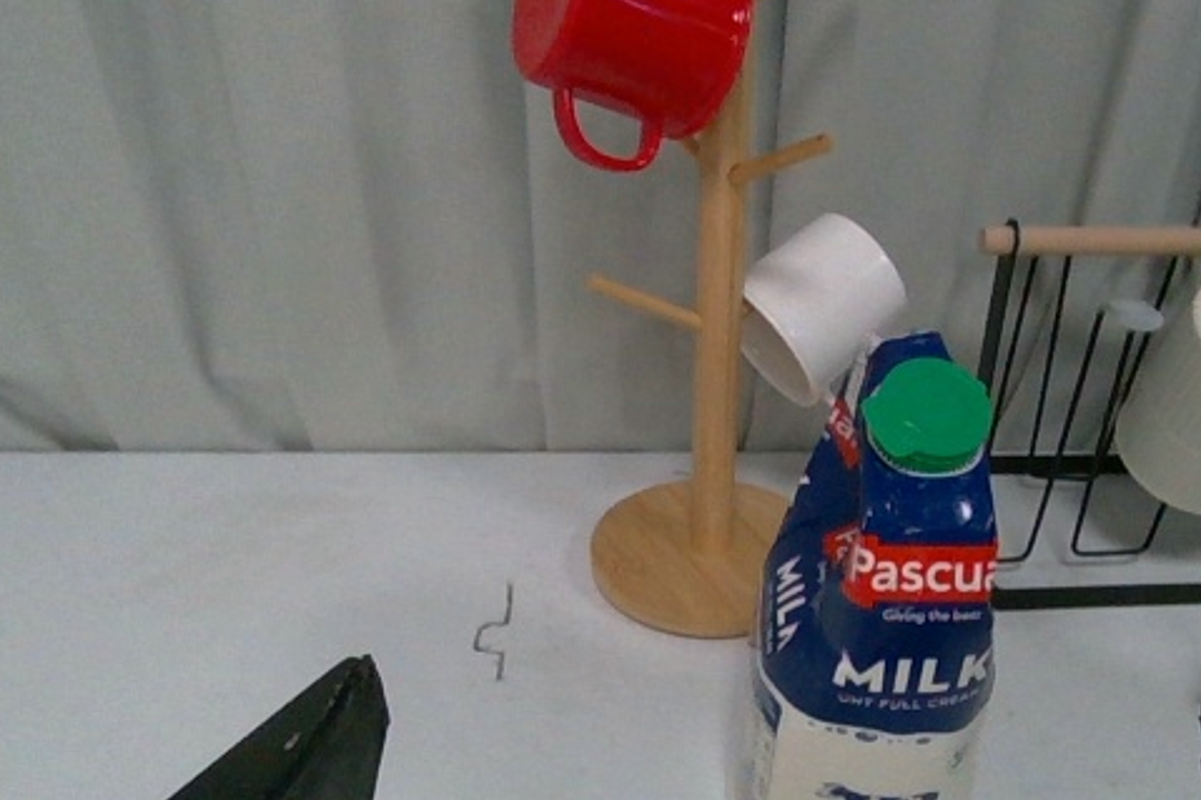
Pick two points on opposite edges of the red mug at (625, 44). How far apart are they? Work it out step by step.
Actual size: about 8.7 cm
Opposite edges: (515, 9), (732, 78)
Apparent size = sqrt((732 - 515)^2 + (78 - 9)^2) = 228 px
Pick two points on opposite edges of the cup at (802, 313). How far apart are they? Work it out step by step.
Actual size: about 8.4 cm
Opposite edges: (756, 367), (870, 238)
Apparent size = sqrt((870 - 756)^2 + (367 - 238)^2) = 172 px
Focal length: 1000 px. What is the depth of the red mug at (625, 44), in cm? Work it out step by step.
Depth = focal length * actual size / apparent size = 1000 * 8.7 / 228 = 38.2 cm
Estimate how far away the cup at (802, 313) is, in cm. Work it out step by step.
Depth = focal length * actual size / apparent size = 1000 * 8.4 / 172 = 48.8 cm
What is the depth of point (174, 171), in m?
0.51
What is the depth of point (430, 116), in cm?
49.1
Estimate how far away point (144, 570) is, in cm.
52.3
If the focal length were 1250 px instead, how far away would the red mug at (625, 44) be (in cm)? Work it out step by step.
Depth = focal length * actual size / apparent size = 1250 * 8.7 / 228 = 47.7 cm
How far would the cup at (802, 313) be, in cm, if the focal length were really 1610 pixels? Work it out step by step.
Depth = focal length * actual size / apparent size = 1610 * 8.4 / 172 = 78.6 cm
